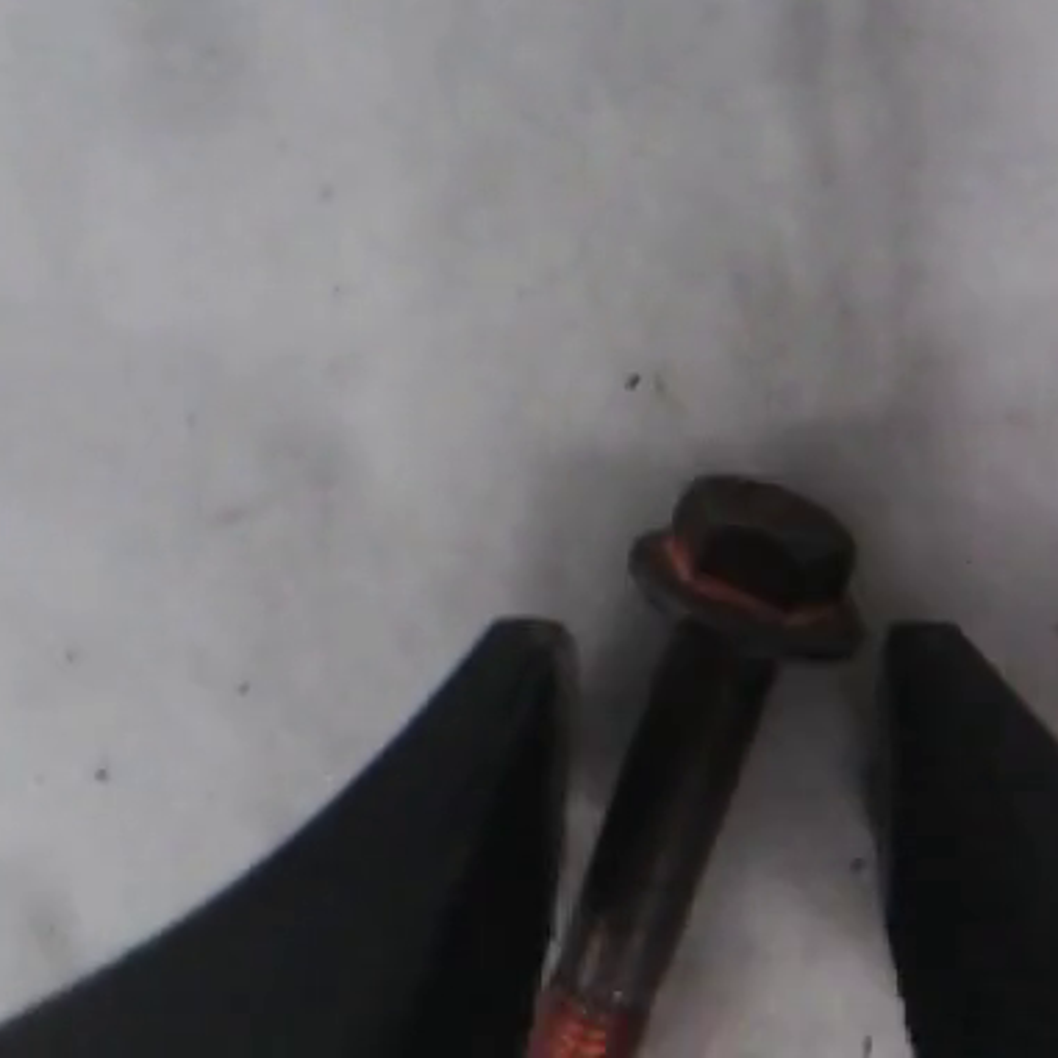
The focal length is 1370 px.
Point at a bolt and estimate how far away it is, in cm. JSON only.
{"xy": [753, 565], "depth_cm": 11.1}
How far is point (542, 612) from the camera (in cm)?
12.8
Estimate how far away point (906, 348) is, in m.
0.120
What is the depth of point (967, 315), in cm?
11.9
